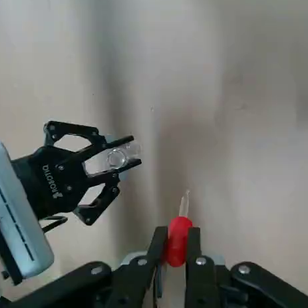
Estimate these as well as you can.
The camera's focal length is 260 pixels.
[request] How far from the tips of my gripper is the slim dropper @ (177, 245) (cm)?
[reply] 1.4
